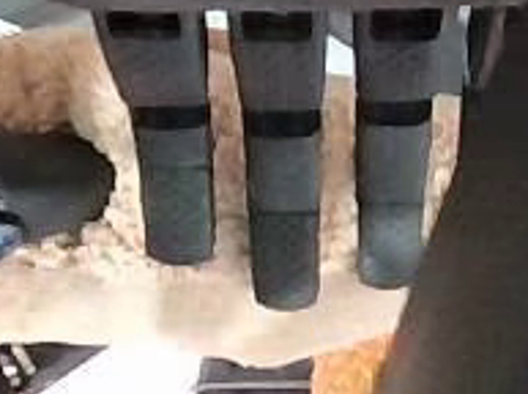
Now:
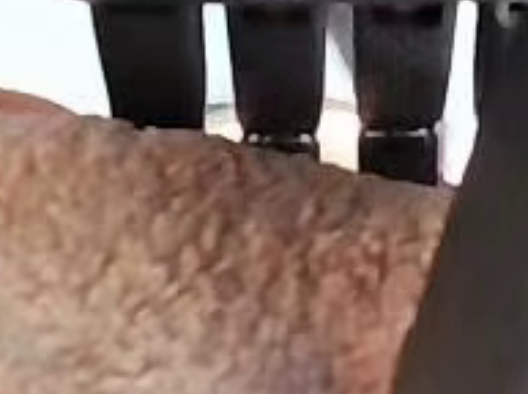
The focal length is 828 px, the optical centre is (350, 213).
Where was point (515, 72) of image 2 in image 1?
on the gripper
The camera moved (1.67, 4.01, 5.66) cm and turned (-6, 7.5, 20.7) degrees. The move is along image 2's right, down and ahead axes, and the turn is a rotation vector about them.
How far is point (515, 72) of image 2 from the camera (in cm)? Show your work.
Match in image 1: it moves with the camera, so can't triangulate
Depth by eye ≈ 6.6 cm
